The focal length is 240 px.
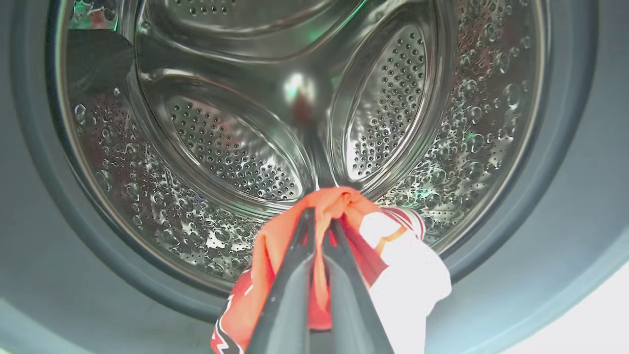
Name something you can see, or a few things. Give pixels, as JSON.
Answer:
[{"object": "red-and-white jersey", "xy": [268, 250]}, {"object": "steel drum", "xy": [235, 147]}]

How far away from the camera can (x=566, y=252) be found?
120 millimetres

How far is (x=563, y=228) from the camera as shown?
0.403 ft

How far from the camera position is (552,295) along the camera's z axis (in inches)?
4.76

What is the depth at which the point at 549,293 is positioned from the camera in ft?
0.400

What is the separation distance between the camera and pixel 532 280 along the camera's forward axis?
0.427 ft
